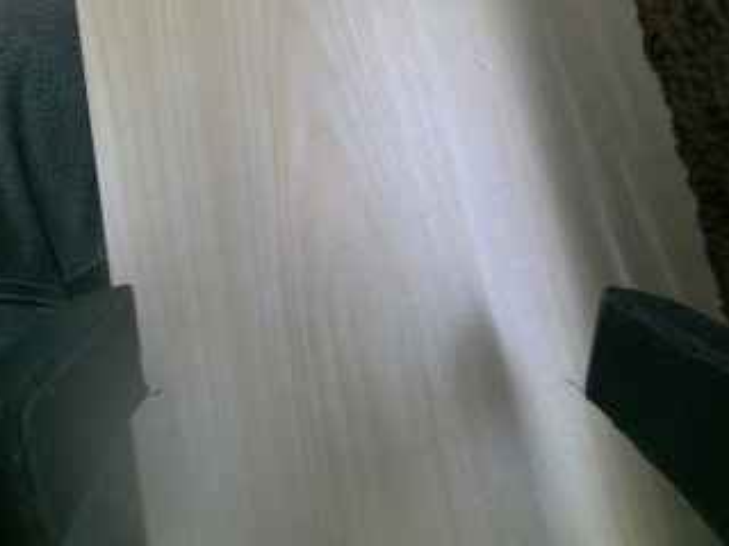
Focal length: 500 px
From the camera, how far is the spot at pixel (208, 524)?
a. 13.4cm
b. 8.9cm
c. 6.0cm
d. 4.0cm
a
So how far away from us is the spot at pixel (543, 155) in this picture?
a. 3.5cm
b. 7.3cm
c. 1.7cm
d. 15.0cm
d
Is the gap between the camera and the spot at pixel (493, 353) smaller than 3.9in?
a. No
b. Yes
a
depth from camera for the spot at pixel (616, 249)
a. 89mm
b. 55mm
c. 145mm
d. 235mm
c
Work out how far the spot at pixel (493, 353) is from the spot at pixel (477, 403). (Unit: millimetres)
14mm
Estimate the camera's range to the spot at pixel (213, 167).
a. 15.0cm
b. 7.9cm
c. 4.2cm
a
